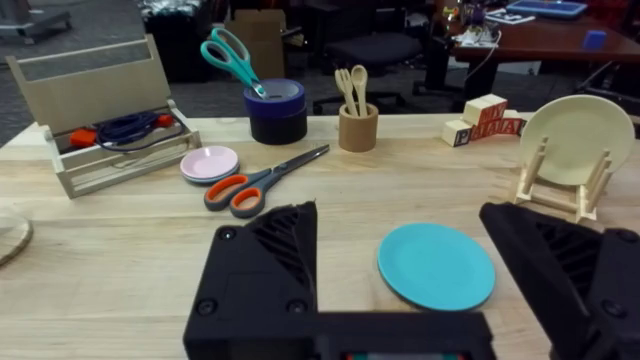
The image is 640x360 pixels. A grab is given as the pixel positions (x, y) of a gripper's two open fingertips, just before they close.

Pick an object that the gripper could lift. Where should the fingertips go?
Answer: [[250, 171], [293, 182]]

